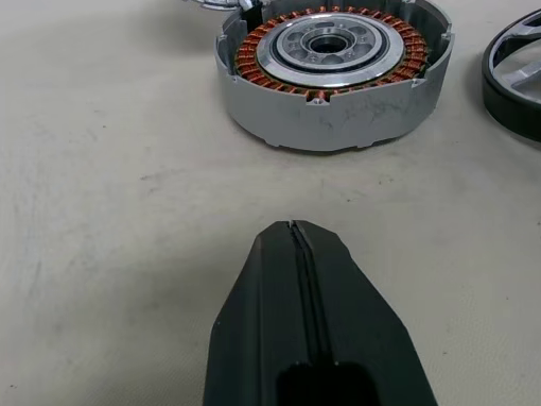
Depth check: which is nearer the camera, the spot at (257, 82) or the spot at (463, 394)? -> The spot at (463, 394)
In three-dimensional space, how far apart are the spot at (257, 82) and the spot at (207, 185)? -> 0.044 meters
Does the spot at (227, 313) appear closer to the camera than the spot at (143, 153) in this picture? Reply YES or NO. -> YES
Depth to the spot at (459, 195), please. -> 0.141 meters
quick q: the spot at (207, 185) under 0.1 meters from the cam? Reply YES or NO. -> NO
Does the spot at (381, 9) fall at a range of less than 0.08 meters from the camera? Reply YES or NO. -> NO
The spot at (381, 9) from the spot at (459, 195), distance? -> 0.099 meters
